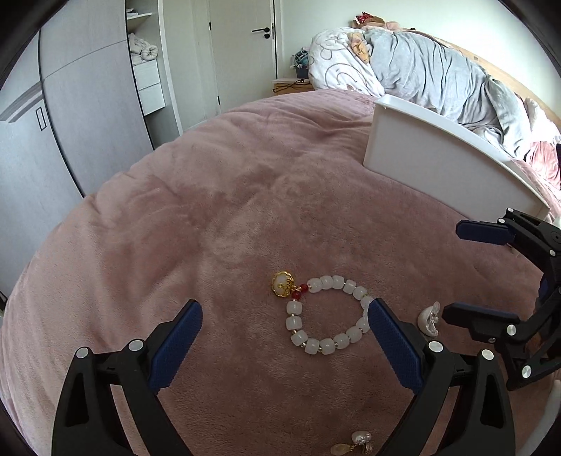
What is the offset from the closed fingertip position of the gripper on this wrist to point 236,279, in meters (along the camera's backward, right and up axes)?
(-0.025, -0.034, 0.007)

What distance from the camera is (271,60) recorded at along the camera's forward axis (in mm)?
1350

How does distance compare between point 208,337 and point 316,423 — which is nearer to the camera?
point 316,423

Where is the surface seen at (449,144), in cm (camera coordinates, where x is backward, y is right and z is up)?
(-17.3, 19.0, 11.2)

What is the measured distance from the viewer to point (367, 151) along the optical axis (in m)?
0.25

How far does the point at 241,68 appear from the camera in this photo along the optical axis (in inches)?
60.60

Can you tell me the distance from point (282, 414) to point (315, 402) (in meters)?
0.02

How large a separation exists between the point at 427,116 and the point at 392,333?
38.5 cm

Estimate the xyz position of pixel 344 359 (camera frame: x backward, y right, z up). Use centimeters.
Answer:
(-11.9, 3.9, -7.5)

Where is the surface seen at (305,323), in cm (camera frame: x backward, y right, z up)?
(-13.6, 1.5, -5.4)

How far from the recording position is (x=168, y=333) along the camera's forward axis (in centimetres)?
7.5

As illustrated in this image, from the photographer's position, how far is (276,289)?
147 millimetres

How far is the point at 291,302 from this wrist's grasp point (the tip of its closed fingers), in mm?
14

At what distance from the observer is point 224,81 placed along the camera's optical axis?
5.689ft

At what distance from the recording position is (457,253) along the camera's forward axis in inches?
6.74

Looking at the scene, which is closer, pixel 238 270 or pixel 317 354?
pixel 317 354

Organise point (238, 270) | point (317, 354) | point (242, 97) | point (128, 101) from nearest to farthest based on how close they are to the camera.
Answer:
point (317, 354), point (238, 270), point (128, 101), point (242, 97)

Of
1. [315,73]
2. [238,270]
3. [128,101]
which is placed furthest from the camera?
[128,101]

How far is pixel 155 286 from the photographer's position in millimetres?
146

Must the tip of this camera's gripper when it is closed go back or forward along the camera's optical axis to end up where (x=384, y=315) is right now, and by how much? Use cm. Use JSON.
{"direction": "back", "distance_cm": 4.0}

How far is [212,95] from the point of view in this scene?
189.0 cm

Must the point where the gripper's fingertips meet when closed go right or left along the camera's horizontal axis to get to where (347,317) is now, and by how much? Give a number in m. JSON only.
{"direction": "right", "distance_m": 0.045}

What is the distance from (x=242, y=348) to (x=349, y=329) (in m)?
0.07

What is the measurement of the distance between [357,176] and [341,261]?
128mm

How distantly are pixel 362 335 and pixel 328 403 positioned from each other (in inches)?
2.04

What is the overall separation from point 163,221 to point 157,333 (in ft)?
0.46

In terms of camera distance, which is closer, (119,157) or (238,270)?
(238,270)
